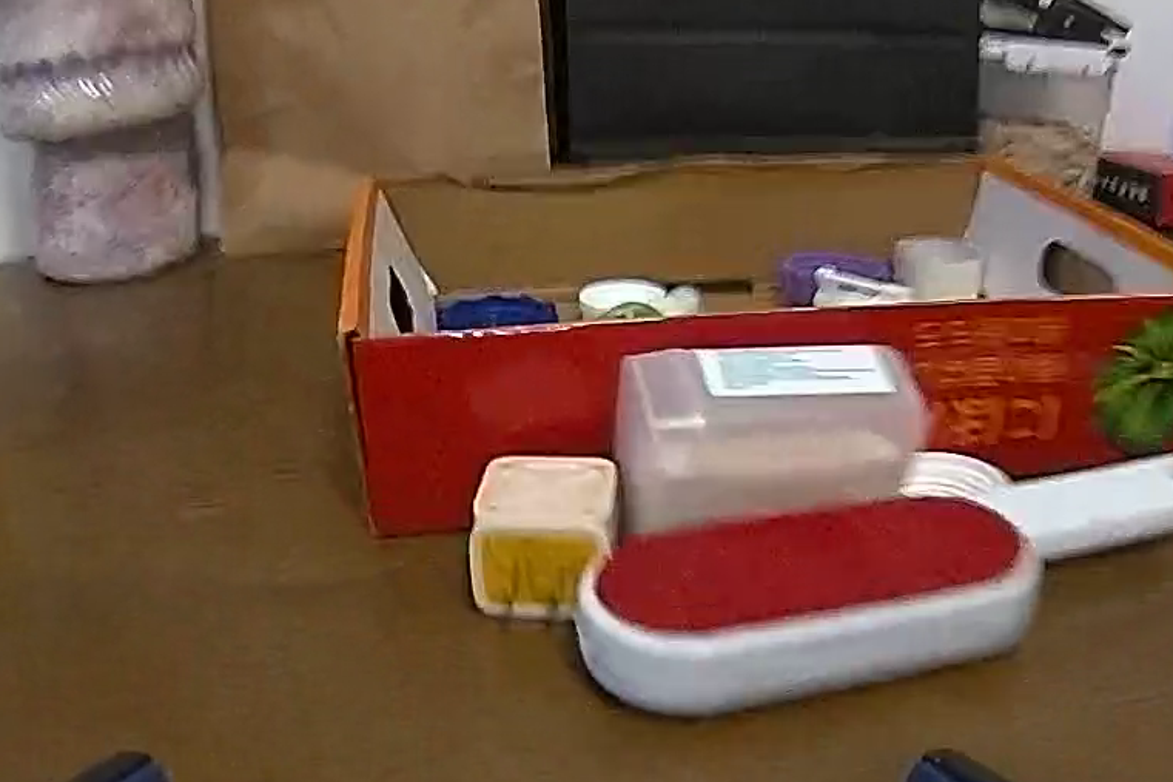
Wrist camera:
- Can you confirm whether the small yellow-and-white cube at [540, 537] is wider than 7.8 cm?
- No.
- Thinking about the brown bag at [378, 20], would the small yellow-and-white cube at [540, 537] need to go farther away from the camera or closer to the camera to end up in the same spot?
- Farther.
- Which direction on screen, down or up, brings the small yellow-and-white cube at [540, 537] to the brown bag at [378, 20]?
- Up.
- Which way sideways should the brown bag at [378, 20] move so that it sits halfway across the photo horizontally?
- Right.
